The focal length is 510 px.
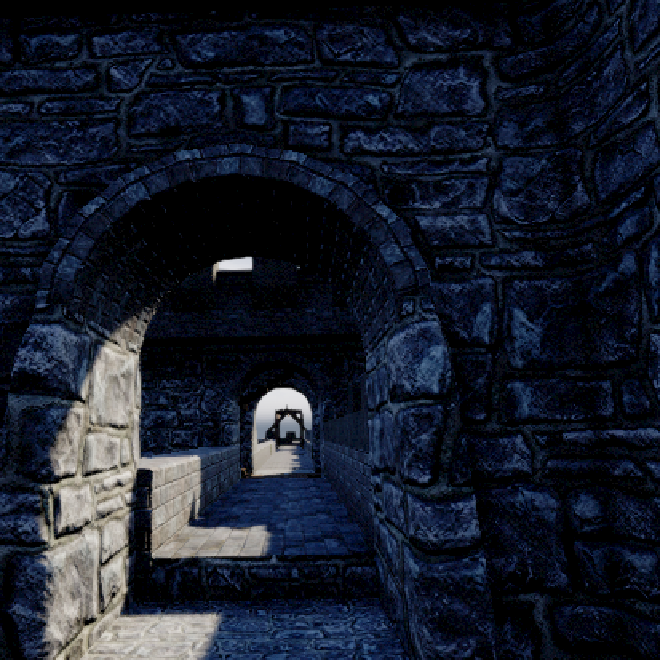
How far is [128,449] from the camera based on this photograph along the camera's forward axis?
5.59 meters

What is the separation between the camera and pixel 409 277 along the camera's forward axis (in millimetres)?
4394

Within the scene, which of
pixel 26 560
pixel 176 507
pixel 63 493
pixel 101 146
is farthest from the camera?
pixel 176 507

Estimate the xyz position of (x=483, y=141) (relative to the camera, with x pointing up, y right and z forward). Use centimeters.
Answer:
(169, 135, 479)

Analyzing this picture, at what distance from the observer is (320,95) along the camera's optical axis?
477 centimetres

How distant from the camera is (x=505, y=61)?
16.3 ft

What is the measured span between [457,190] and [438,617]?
11.4 ft

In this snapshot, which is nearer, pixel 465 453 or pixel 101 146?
pixel 465 453

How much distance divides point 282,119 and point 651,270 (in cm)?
320

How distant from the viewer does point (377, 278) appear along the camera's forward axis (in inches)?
188

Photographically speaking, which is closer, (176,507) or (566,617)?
(566,617)

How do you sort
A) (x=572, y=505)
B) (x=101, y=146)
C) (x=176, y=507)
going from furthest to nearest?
(x=176, y=507) → (x=101, y=146) → (x=572, y=505)

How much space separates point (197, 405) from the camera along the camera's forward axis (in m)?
15.7

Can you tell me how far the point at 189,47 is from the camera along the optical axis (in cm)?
478

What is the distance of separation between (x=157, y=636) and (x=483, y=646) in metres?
2.95

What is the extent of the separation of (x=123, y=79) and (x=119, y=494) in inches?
163

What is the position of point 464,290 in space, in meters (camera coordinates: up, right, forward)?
(0.34, 1.13, 4.50)

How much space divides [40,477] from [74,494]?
492 mm

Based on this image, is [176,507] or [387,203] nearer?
[387,203]

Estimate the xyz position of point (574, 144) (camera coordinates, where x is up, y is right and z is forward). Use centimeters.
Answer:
(157, 205, 460)

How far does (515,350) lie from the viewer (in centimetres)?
443

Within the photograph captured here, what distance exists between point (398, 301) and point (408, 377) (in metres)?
0.66

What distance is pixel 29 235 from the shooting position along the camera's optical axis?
432 cm
